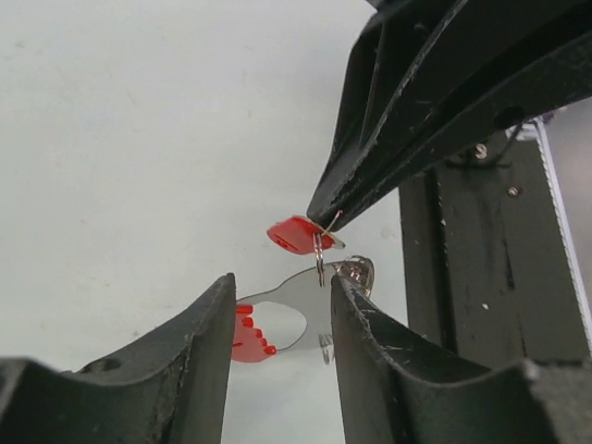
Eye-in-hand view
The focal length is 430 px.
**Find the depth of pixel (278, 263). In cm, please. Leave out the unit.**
41.2

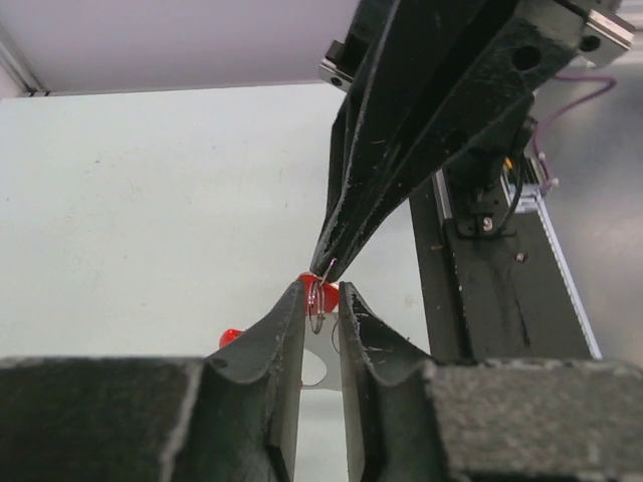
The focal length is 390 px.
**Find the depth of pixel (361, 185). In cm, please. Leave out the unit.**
15.3

